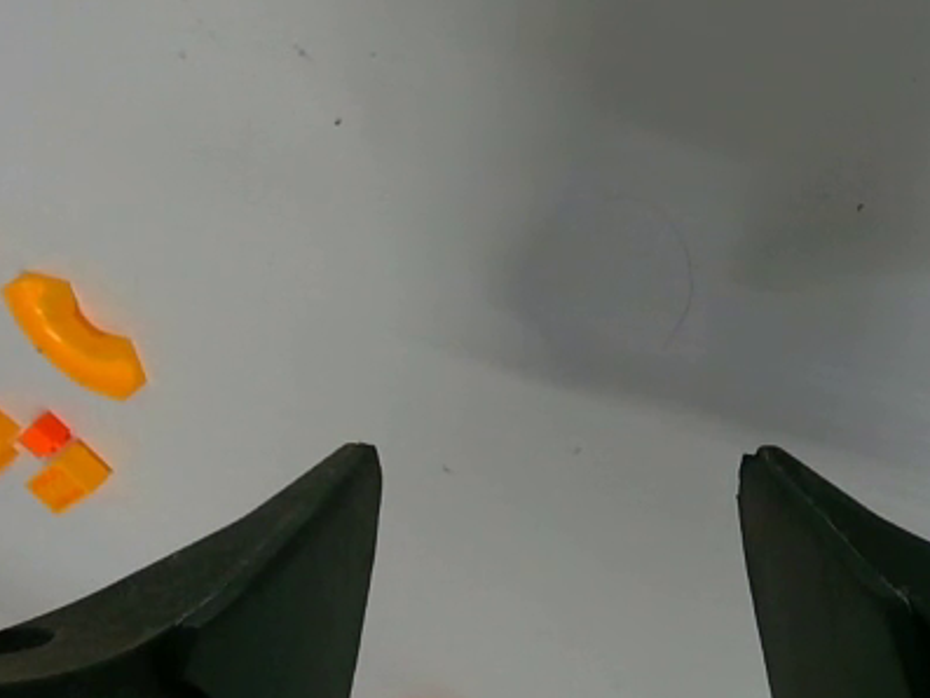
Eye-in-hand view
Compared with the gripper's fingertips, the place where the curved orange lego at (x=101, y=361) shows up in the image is higher.
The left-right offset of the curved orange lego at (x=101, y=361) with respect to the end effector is 12.9 centimetres to the left.
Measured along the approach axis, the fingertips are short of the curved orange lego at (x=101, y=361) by 8.2 centimetres.
